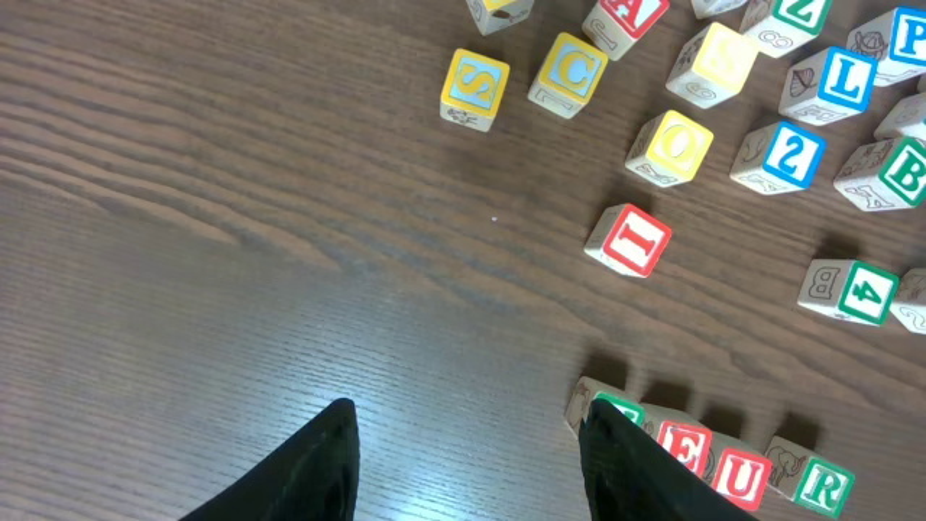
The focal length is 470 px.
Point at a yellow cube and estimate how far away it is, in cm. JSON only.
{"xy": [478, 74], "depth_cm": 24.2}
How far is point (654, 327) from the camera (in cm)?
28.4
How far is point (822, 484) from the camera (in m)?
0.26
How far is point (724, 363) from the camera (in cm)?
28.8
